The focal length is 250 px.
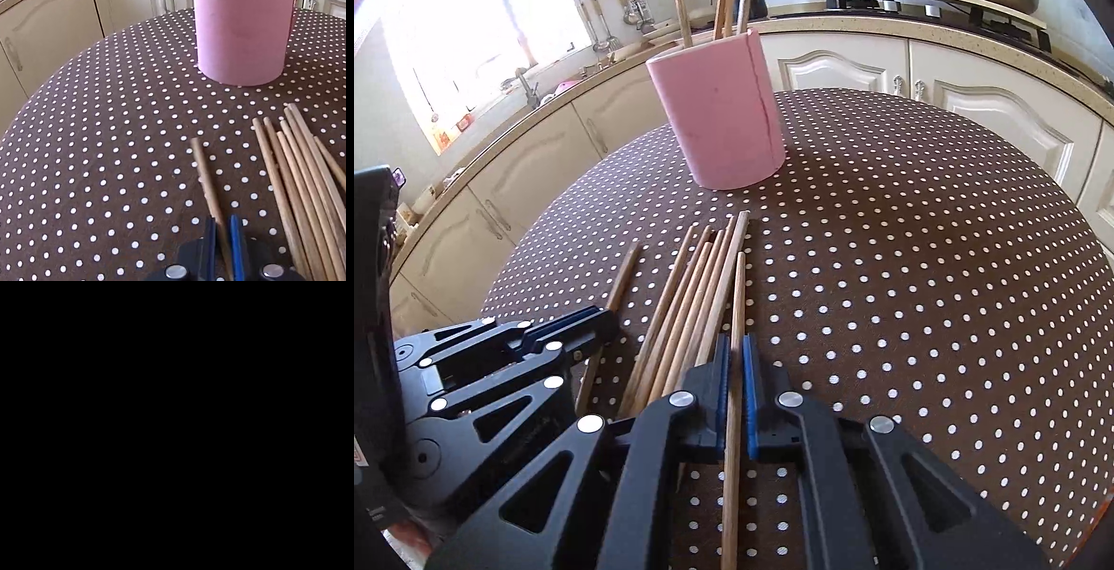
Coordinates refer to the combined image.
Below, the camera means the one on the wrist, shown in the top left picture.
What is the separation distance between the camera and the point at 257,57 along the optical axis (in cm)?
18.4

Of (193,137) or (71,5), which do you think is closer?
(193,137)

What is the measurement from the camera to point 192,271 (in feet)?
0.26

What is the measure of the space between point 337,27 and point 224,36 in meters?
0.24

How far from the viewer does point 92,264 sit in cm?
12.5

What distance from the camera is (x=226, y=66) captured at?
7.72 inches

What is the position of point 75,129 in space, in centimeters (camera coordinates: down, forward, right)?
(-1.1, 20.2, -8.4)

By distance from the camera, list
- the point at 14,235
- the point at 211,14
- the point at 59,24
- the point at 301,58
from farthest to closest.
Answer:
the point at 59,24 → the point at 301,58 → the point at 211,14 → the point at 14,235

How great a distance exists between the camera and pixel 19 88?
0.79 metres

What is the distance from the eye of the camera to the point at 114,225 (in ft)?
0.46

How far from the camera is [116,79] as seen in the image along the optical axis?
0.24 metres

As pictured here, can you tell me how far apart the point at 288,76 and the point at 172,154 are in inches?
5.15

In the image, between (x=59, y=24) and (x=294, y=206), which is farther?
(x=59, y=24)

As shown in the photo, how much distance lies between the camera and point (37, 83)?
0.85 metres

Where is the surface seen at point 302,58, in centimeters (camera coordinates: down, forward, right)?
(-8.9, 22.5, 13.1)

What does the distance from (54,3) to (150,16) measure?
38.6cm

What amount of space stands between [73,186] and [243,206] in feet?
0.38
